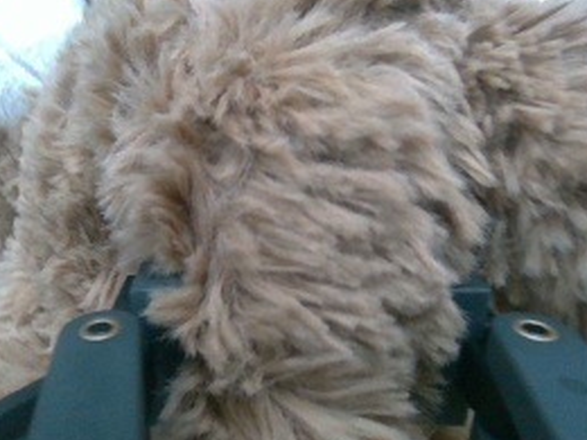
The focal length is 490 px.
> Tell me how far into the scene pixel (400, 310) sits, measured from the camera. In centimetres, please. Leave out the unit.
6.8
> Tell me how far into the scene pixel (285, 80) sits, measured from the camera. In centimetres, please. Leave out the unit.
7.1
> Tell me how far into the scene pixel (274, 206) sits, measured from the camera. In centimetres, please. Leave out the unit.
6.8
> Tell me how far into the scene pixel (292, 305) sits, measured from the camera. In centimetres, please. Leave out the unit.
6.6
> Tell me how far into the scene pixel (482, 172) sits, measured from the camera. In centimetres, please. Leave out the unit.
7.5
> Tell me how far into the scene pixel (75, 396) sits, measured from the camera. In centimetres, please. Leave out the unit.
5.8
